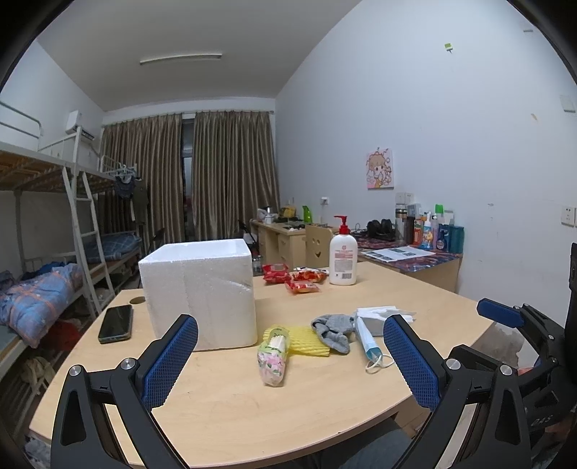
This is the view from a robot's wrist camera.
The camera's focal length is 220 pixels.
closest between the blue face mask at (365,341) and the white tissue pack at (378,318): blue face mask
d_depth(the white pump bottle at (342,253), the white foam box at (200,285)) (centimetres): 29.9
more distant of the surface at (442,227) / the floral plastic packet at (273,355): surface at (442,227)
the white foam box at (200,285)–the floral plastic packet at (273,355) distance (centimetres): 14.3
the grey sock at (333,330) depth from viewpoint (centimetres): 34.1
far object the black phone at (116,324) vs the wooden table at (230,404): black phone
